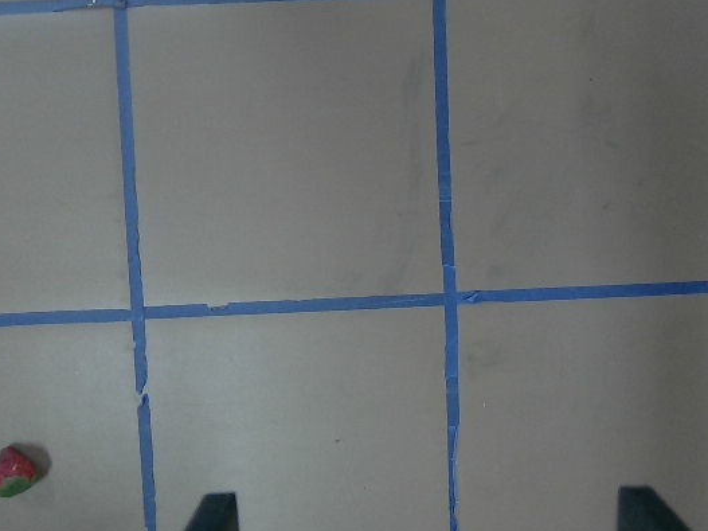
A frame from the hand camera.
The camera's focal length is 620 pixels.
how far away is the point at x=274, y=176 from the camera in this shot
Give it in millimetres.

Maybe 483mm.

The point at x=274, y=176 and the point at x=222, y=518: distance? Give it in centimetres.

Approximately 37.2cm.

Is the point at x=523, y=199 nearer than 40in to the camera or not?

Yes.

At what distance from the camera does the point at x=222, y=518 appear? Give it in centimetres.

Close to 13.3cm.

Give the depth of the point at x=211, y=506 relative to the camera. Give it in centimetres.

13.9cm from the camera.

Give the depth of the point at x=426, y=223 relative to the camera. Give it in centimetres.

48.3cm from the camera.

